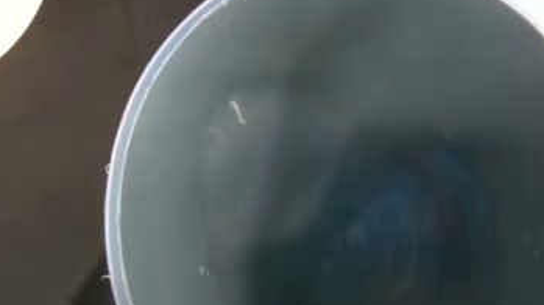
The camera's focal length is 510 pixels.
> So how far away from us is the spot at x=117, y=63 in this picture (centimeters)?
26.6 cm
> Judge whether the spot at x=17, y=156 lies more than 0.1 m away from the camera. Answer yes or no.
yes
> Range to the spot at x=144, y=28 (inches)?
10.7 in
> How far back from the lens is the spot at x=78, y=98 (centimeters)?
25.6 cm
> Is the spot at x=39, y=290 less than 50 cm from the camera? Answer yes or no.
yes
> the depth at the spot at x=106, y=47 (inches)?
10.3 in
